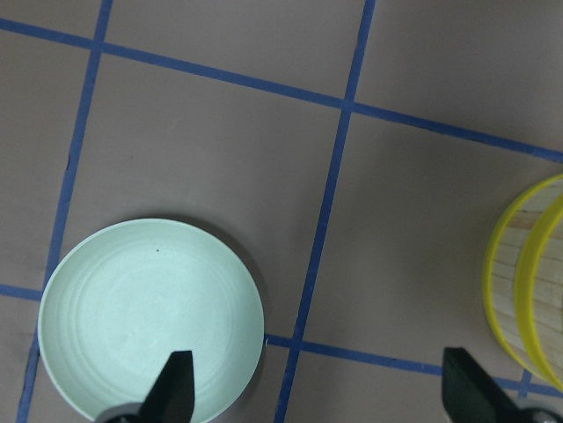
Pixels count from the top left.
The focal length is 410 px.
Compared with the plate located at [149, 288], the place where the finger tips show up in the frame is lower.
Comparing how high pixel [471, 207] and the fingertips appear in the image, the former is higher.
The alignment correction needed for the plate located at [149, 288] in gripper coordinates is 0.14 metres to the left and 0.04 metres down.
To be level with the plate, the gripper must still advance 0.23 metres.
